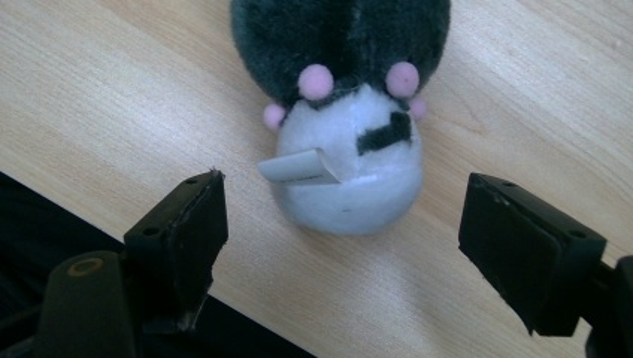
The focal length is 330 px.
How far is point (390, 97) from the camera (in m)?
0.097
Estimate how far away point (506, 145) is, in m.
0.140
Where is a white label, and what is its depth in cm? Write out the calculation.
Position in the image: (299, 167)
Edge pixels: (260, 170), (327, 166)
Size in pixels = sqrt((327 - 260)**2 + (170 - 166)**2) = 67 px
Physical size ~ 1.8 cm
Distance = focal length * physical size / size in pixels = 330 * 1.8 / 67 = 8.9 cm
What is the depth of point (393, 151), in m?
0.095
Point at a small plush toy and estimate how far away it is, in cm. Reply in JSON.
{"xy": [341, 55], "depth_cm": 9.3}
